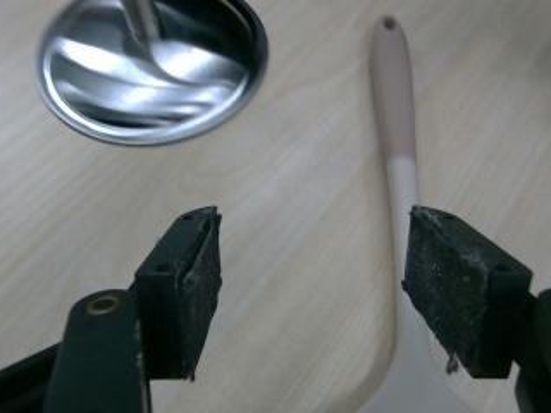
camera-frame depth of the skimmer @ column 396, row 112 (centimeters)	22
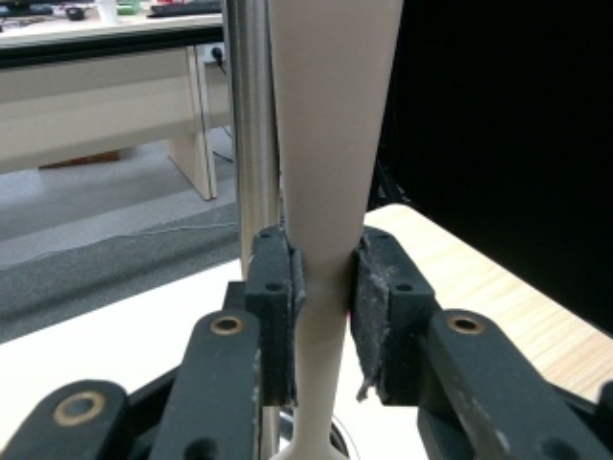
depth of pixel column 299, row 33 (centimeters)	7
